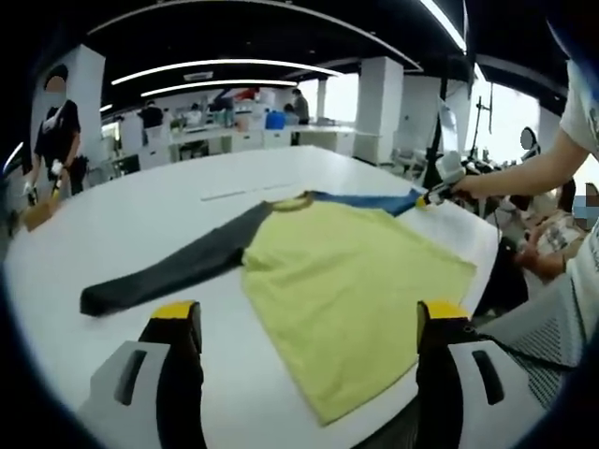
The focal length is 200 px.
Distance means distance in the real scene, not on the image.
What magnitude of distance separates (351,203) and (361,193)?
10.4 centimetres

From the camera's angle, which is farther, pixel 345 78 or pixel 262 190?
pixel 345 78

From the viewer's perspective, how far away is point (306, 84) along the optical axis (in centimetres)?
563.2

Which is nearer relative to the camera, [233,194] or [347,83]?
[233,194]

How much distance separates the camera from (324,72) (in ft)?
16.10

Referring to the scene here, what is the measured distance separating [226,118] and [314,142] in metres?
3.10

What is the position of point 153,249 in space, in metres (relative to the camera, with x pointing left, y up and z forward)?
(0.293, -0.055, 0.292)

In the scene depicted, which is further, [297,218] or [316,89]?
[316,89]

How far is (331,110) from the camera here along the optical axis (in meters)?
5.21

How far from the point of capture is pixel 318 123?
426.0 centimetres

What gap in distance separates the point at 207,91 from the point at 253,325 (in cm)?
689.1

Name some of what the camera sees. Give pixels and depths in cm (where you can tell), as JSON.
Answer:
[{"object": "dark grey sleeve", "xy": [173, 271], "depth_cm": 24.9}, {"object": "blue sleeve", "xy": [370, 200], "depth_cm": 52.2}, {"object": "person", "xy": [51, 131]}, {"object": "white table", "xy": [140, 215], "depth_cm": 39.2}]

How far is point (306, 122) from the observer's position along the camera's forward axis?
13.366 feet

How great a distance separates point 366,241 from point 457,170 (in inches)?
11.85

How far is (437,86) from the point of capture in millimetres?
3066

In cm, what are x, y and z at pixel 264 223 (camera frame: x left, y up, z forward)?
(8.7, -0.5, 39.4)

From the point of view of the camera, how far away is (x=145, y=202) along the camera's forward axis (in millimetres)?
460

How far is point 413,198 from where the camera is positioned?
1.833 feet
